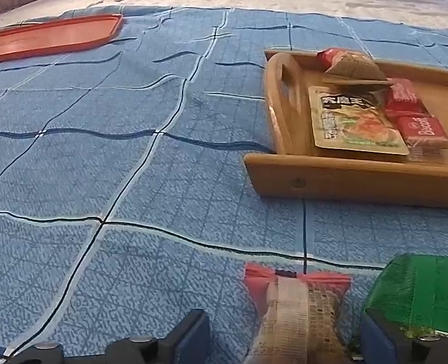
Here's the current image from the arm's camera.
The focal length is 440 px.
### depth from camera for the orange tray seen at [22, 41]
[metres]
0.676 m

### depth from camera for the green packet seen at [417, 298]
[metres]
0.159 m

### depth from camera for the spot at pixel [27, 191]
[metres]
0.267 m

